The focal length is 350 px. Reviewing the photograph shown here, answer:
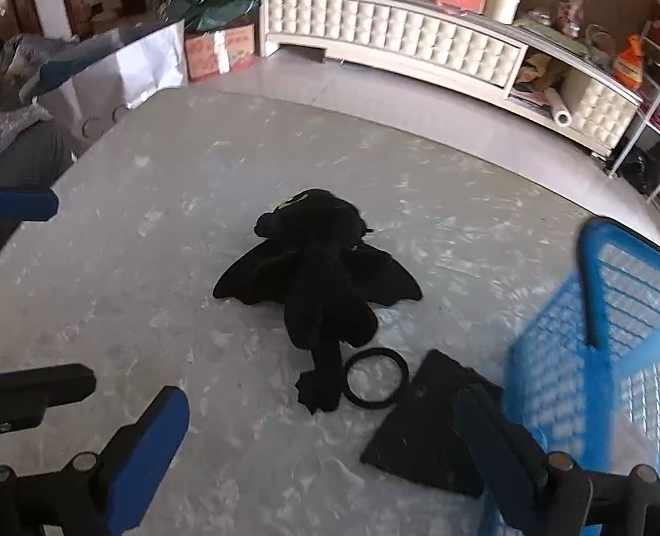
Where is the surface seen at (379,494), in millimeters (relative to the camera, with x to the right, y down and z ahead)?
(32, 142, 184)

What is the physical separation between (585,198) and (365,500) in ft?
4.489

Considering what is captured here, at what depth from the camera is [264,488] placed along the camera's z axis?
0.600ft

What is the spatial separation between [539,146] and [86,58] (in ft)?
5.644

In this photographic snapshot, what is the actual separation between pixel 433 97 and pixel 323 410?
1.409 meters

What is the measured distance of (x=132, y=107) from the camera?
848 millimetres

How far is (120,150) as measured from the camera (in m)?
0.360

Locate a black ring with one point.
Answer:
(374, 378)

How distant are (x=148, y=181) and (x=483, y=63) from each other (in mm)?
1375

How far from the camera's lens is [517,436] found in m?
0.072

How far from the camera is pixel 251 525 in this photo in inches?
6.61

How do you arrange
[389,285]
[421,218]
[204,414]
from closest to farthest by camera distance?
1. [204,414]
2. [389,285]
3. [421,218]

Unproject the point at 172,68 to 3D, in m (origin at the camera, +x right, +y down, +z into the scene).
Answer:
(-0.475, -0.623, 0.862)

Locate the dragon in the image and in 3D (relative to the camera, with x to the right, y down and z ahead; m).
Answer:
(320, 274), at (-0.006, 0.004, 0.222)

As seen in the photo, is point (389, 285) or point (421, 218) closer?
point (389, 285)

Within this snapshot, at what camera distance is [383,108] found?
1190 mm

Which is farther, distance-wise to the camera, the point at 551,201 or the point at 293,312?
the point at 551,201

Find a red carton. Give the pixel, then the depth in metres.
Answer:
[221,50], 1.215 metres

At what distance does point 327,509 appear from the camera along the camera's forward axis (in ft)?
0.582

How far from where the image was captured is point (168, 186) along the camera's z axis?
324mm
